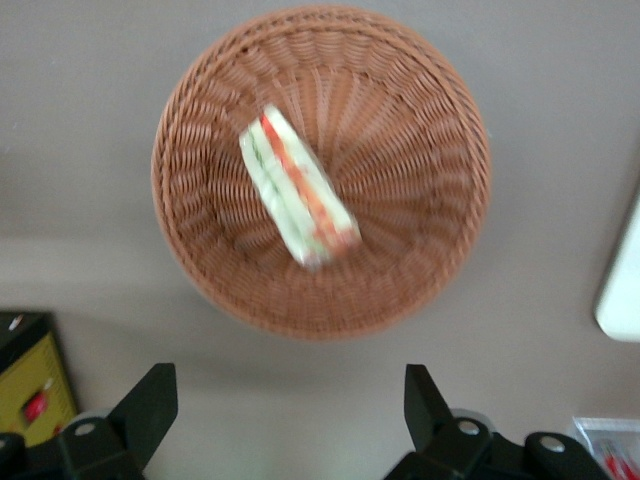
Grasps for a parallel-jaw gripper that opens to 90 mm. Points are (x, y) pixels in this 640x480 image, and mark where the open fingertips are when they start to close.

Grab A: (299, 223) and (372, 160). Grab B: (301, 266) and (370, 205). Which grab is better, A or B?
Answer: B

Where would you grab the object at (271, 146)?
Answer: [[278, 237], [337, 184]]

